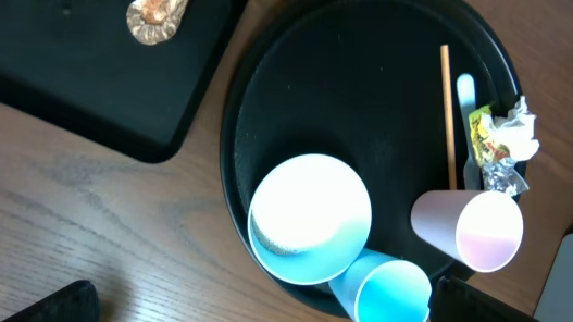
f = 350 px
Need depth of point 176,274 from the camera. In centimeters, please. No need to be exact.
34 cm.

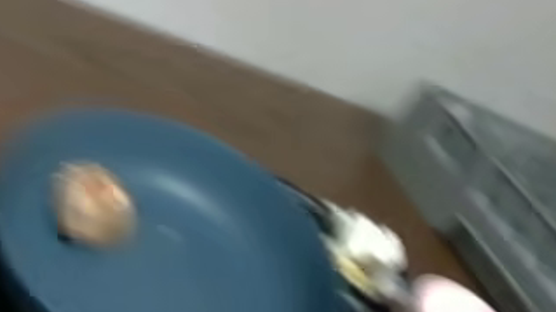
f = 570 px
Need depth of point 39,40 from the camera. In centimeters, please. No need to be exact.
48 cm.

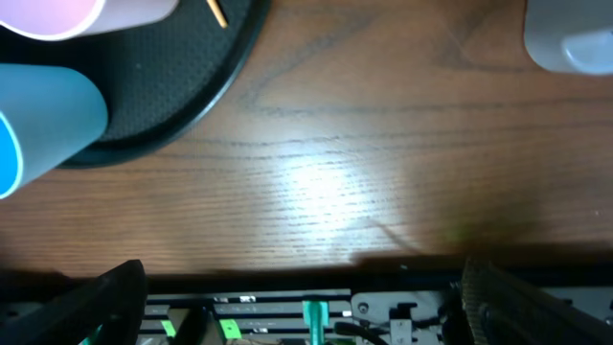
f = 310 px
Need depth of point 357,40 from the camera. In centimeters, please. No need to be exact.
20 cm.

